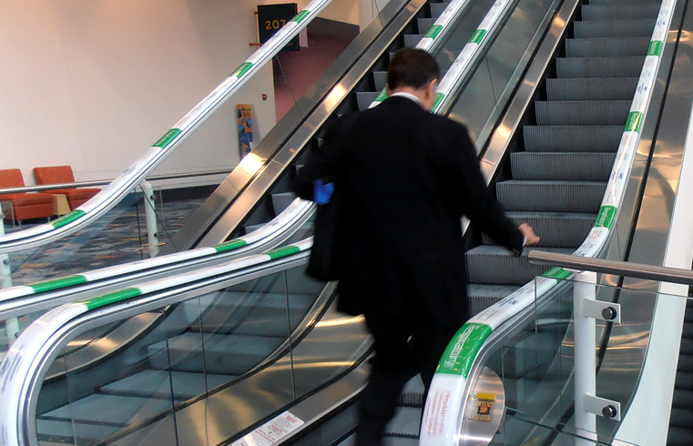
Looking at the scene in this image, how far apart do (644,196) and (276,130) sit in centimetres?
298

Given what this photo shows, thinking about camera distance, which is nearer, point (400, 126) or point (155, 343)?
point (400, 126)

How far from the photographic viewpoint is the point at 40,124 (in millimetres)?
10317

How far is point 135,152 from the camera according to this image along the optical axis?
1187 centimetres

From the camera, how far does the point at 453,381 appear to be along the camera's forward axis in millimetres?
1836

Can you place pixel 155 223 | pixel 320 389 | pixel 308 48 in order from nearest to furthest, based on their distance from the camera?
pixel 320 389
pixel 155 223
pixel 308 48

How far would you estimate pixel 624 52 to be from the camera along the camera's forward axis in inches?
255

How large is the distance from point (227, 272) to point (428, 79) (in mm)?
1247

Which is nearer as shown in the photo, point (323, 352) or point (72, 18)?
point (323, 352)

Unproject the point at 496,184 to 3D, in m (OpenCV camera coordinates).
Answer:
(1.12, -0.29, 5.21)

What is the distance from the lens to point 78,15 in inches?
429

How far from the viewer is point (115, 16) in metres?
11.5

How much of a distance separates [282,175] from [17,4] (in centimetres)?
674

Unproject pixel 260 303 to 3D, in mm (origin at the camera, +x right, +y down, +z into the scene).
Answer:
(-407, 383, 3316)

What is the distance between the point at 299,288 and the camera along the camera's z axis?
3.66 meters

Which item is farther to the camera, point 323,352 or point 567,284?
point 323,352

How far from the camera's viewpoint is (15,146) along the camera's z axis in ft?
32.7

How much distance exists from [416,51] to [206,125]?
3199 millimetres

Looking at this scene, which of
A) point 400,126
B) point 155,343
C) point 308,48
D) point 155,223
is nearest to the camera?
point 400,126

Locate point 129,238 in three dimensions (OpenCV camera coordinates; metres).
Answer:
(-1.45, 0.10, 4.68)

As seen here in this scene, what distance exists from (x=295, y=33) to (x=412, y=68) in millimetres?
3724

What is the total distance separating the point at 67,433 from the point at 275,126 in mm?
4003

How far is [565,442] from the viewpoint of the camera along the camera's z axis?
85.1 inches
